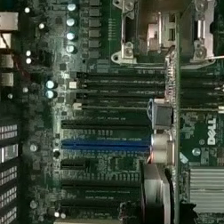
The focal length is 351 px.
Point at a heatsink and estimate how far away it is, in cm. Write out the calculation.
Pixel: (211, 190)
Edge pixels: (211, 168), (211, 213)
Apparent span = 213 - 168 = 45 px
Real span ~ 4.6 cm
Distance from the camera = focal length * real span / apparent span = 351 * 4.6 / 45 = 35.9 cm
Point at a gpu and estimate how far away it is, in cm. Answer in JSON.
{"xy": [158, 199], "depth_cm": 13.9}
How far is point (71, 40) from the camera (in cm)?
35.1
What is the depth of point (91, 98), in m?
0.350
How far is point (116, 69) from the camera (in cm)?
35.2
